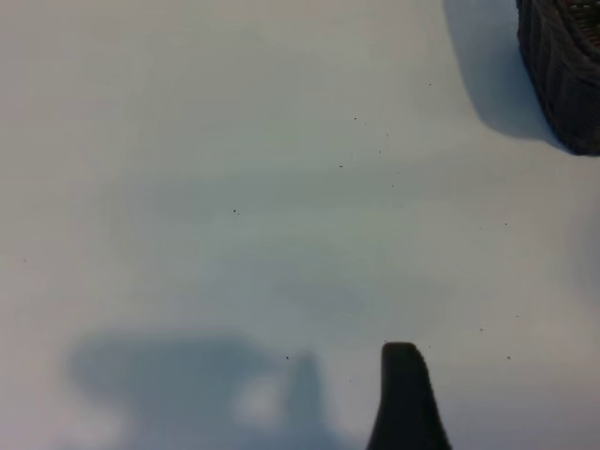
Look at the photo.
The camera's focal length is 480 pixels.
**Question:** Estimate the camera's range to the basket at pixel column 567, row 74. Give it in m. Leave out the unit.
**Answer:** 0.341

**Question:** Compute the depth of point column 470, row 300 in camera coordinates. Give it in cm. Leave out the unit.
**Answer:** 33.2

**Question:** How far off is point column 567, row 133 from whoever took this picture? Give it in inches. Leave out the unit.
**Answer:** 14.7

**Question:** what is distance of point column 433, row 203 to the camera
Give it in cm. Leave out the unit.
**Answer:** 36.9

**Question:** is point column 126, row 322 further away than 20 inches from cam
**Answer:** No.

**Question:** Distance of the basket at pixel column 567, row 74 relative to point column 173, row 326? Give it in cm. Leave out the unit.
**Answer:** 32.1

